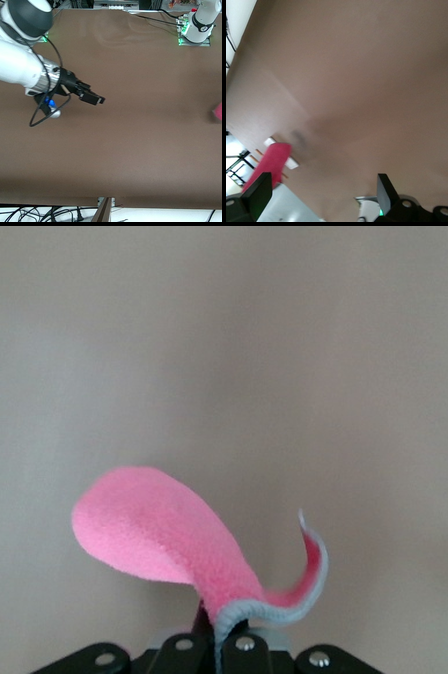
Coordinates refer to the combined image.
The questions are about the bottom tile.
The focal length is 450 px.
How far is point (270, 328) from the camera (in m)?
0.541
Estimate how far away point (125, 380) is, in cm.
48.2
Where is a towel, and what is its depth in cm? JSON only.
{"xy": [192, 545], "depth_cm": 16.6}
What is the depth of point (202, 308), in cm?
51.7
